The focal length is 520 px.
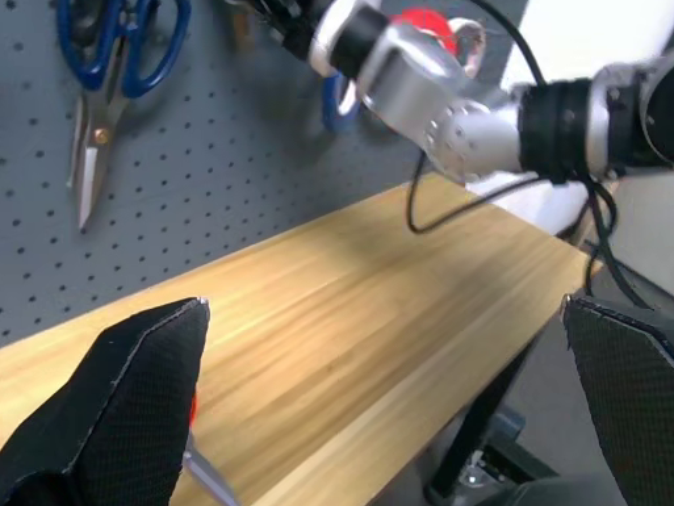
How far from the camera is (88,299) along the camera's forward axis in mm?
453

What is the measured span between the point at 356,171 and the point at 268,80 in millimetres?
218

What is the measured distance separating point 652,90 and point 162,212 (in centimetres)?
37.9

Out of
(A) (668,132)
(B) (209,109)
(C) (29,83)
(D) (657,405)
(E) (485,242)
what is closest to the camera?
(D) (657,405)

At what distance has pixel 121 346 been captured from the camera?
0.07 metres

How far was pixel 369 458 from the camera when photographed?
15.33 inches

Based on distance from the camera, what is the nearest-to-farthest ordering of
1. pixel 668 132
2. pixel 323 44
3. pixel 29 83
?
pixel 668 132 → pixel 29 83 → pixel 323 44

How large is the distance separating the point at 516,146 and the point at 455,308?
0.25 m

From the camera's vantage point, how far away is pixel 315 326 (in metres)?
0.49

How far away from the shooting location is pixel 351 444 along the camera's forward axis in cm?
39.5

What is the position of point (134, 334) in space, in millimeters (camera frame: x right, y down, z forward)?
(-30, 12, 78)

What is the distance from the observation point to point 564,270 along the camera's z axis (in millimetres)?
663

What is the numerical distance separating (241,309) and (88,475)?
440 mm

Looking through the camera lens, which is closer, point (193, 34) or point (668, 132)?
point (668, 132)

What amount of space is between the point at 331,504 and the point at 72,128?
318 mm

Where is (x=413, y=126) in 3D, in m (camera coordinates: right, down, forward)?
(0.054, -0.090, 0.373)

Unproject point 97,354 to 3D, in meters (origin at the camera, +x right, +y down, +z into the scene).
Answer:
(-0.035, 0.015, 0.075)

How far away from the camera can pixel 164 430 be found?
80 mm

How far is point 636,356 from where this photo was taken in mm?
79

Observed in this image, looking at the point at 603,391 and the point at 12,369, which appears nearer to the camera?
the point at 603,391

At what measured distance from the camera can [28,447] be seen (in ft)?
0.20

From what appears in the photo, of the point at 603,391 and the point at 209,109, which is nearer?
the point at 603,391

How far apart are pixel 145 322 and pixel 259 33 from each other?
1.328 ft
